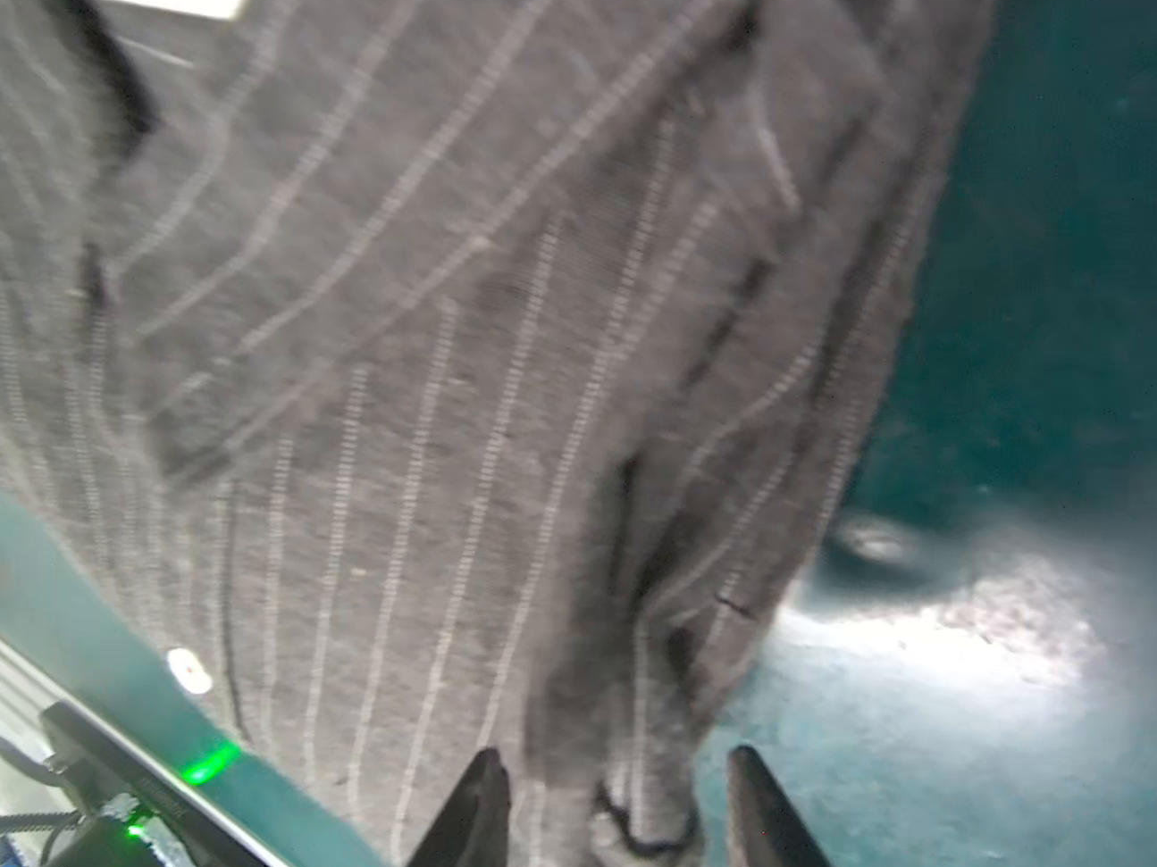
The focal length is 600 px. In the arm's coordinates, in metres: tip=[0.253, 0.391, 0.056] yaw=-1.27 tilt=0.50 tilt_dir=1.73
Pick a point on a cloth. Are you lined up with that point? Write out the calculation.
Cloth: at (398, 295)
Where the gripper would land: (616, 742)
Gap right in the picture ≈ -0.038 m
Gap up in the picture ≈ 0.067 m
Picture right, in the arm's axes = (cos(yaw), sin(yaw)) = (cos(-1.27), sin(-1.27)) = (0.296, -0.955)
Picture up, in the arm's axes = (-sin(yaw), cos(yaw)) = (0.955, 0.296)
Move = gap right × picture right + gap up × picture up = -0.038 × (0.296, -0.955) + 0.067 × (0.955, 0.296) = (0.053, 0.056) m
Goal = tip + move = (0.253, 0.391) + (0.053, 0.056) = (0.306, 0.447) m
Distance to move = √(0.053² + 0.056²) = 0.077 m
Lined up (within 0.02 m)? 0.077 ≥ 0.02, so no
